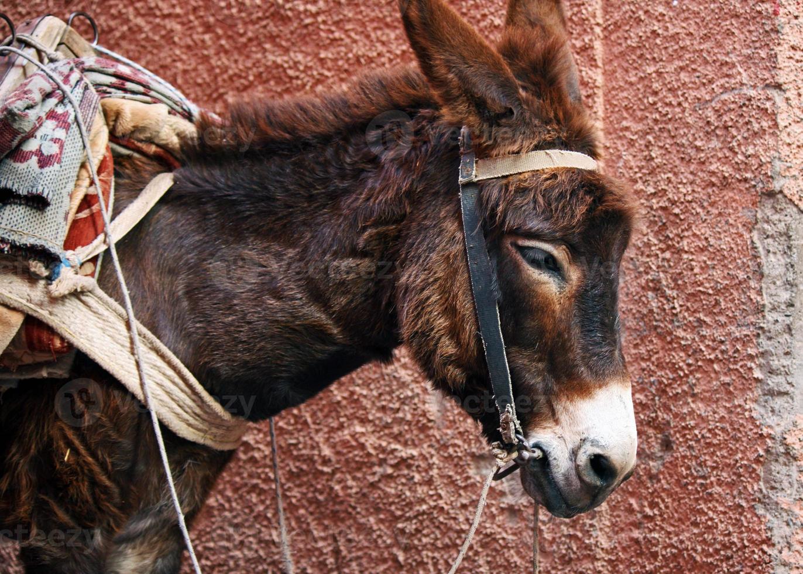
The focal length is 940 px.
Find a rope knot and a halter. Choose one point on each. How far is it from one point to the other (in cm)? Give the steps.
Rope knot: pixel (70, 277), depth: about 105.7 cm
Halter: pixel (486, 273), depth: about 110.6 cm
Difference across the image: about 47.2 cm
Depth difference = 110.6 - 105.7 = 4.9 cm
Distance = sqrt(difference across the image^2 + depth difference^2) = sqrt(47.2^2 + 4.9^2) = 47.5 cm
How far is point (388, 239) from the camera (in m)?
1.15
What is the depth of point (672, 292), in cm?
154.1
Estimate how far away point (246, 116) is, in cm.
121.8
